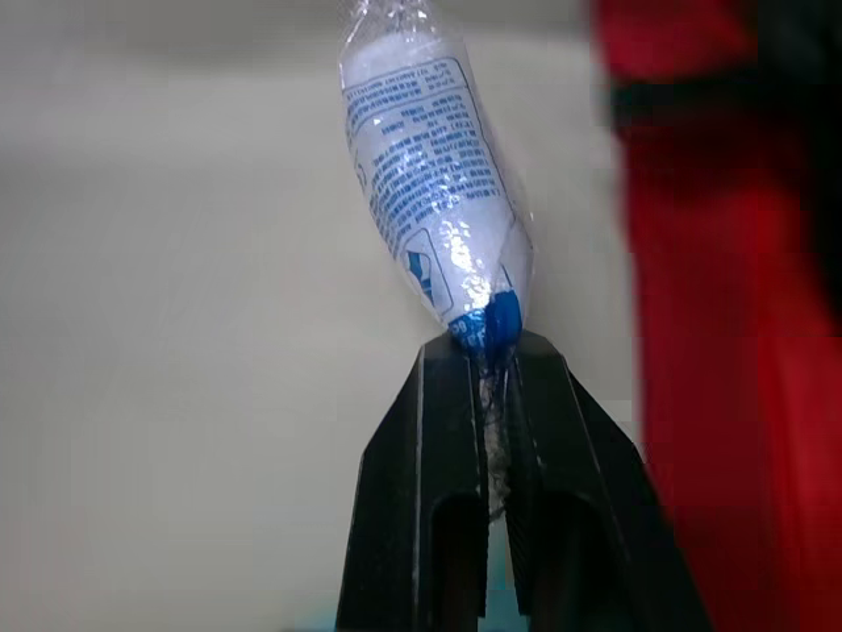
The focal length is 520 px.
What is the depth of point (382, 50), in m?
0.112
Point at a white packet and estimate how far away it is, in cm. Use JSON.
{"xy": [440, 196], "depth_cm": 9.9}
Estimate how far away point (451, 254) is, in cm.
9.4
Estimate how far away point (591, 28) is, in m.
0.190
